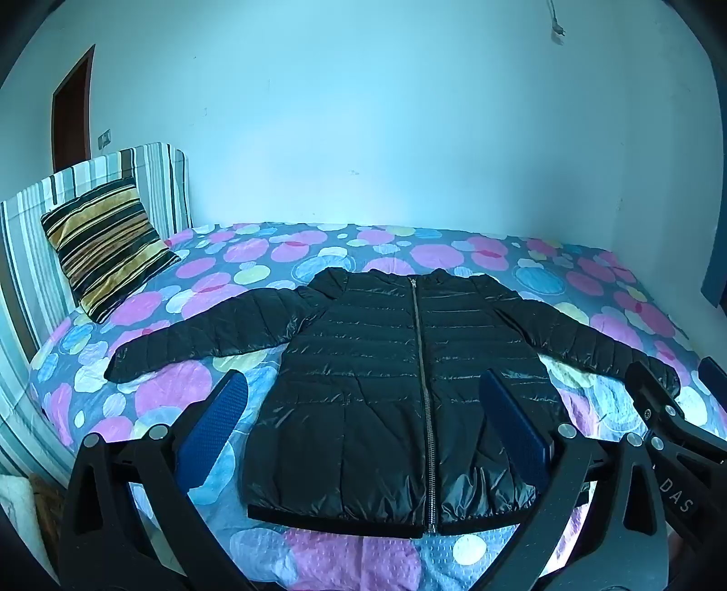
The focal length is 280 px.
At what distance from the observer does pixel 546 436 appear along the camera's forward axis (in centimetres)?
6.2

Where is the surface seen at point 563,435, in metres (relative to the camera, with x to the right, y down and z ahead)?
(0.060, 0.042, 0.060)

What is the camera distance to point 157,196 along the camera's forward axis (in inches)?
33.14

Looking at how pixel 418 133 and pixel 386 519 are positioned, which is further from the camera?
pixel 418 133

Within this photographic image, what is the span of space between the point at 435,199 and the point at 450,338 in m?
0.62

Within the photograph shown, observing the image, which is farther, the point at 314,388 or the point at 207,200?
the point at 207,200

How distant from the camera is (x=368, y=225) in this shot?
39.02 inches

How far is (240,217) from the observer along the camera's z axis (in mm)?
1054

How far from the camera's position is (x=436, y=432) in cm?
27.4

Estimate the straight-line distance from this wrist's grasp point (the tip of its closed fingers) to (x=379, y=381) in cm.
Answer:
23.8

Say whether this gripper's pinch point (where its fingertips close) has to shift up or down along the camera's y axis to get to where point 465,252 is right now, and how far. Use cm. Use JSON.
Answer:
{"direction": "up", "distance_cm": 15.6}

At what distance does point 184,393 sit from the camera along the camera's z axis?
0.35m

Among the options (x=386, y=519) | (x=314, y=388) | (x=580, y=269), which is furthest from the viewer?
(x=580, y=269)

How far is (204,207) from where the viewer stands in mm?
1051

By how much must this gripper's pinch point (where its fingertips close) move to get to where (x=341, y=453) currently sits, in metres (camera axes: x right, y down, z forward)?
(-0.021, 0.131, 0.130)

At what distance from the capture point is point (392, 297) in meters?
0.56

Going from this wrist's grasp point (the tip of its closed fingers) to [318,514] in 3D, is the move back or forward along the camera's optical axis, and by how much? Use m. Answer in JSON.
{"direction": "forward", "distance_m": 0.074}

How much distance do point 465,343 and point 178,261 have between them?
2.901 ft

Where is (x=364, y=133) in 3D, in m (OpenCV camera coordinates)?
(0.011, -0.538, 0.835)

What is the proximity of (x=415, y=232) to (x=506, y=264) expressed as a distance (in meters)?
0.33

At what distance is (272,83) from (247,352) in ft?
3.02

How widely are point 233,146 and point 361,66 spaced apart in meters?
0.56

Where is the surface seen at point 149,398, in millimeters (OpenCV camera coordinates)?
(-334, 163, 329)

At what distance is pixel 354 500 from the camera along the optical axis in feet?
0.70

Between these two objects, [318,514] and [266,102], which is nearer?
[318,514]

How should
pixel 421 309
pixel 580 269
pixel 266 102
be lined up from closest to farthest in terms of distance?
1. pixel 421 309
2. pixel 580 269
3. pixel 266 102

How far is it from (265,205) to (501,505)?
3.661 ft
